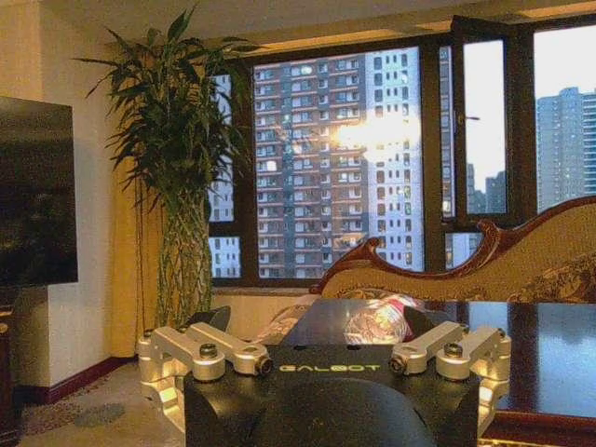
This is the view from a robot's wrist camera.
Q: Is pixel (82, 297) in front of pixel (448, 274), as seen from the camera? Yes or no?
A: no
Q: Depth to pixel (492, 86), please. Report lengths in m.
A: Pixel (492, 86) appears at a camera distance of 2.13 m.
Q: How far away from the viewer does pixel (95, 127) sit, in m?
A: The z-distance from the camera to pixel (95, 127) is 2.06 m.
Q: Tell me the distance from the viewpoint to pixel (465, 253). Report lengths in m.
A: The z-distance from the camera to pixel (465, 253) is 2.17 m.
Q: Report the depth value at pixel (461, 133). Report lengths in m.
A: The range from the camera to pixel (461, 133) is 2.11 m.
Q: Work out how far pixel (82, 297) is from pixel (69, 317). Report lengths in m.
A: The direct distance between pixel (82, 297) and pixel (69, 317) works out to 0.12 m.
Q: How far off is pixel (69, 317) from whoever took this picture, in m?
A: Judging by eye, pixel (69, 317) is 1.95 m from the camera.
